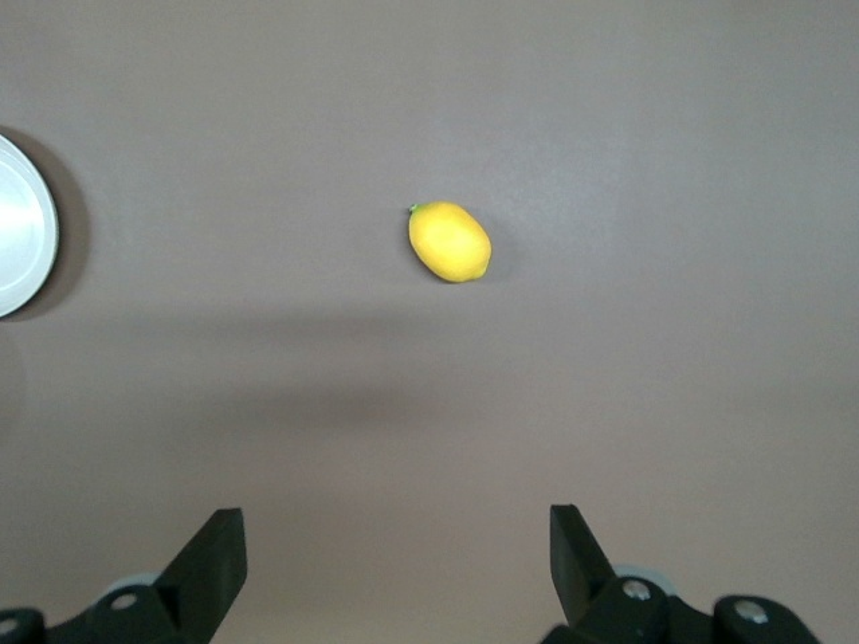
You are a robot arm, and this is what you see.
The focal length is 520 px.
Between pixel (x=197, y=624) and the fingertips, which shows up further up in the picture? the fingertips
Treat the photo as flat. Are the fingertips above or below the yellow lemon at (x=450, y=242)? below
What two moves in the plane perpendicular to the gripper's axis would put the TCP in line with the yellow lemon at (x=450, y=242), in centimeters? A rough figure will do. 3 centimeters to the right, 10 centimeters up
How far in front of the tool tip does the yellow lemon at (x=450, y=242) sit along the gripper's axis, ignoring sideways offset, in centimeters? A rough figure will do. 32 centimeters
